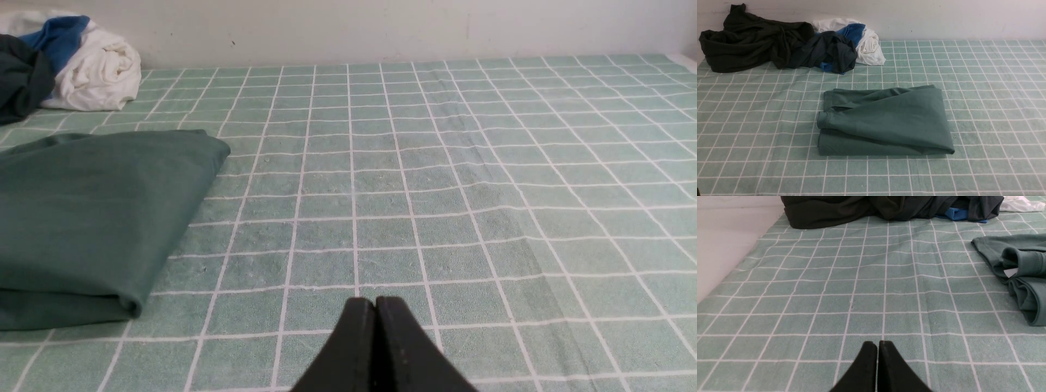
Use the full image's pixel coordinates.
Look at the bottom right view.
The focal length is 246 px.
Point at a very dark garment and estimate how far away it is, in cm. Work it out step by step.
Pixel: (827, 209)
Edges: (785, 212), (998, 212)
Size in pixels = 998 - 785 = 213 px
True size ≈ 47.4 cm
Depth = focal length · true size / size in pixels = 246 · 47.4 / 213 = 54.7 cm
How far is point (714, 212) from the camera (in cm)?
75.6
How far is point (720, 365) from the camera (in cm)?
28.4
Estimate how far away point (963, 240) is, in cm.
45.9
